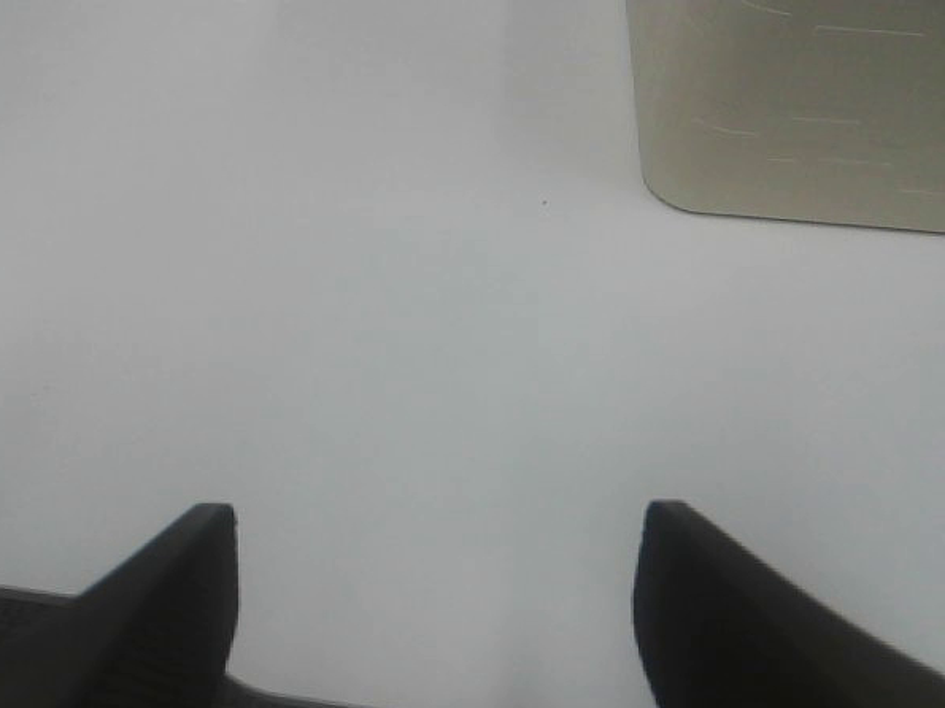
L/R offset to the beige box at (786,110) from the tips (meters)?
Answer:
0.179 m to the right
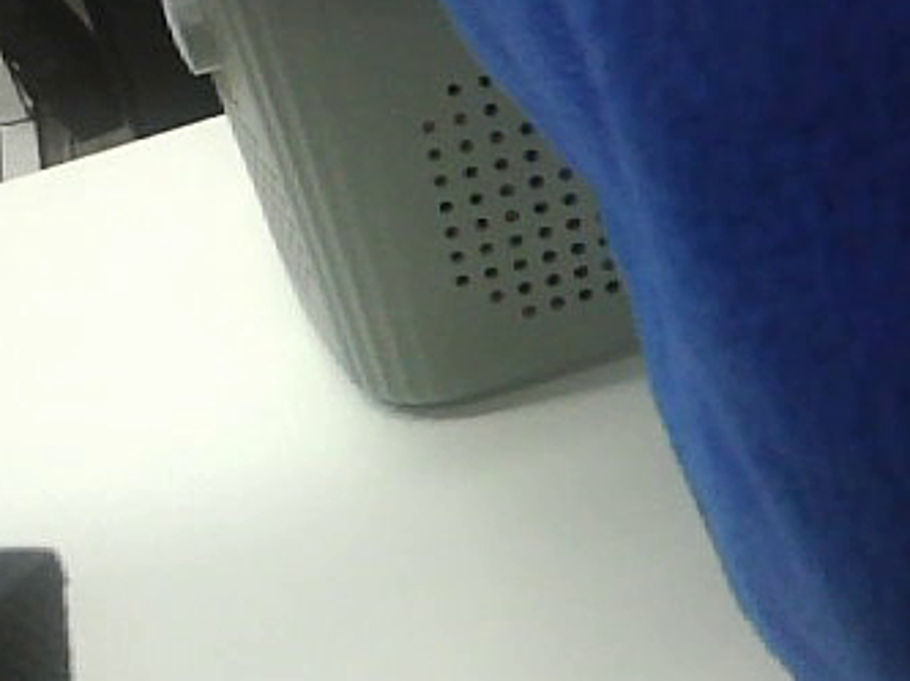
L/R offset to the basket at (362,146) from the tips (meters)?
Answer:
0.038 m to the left
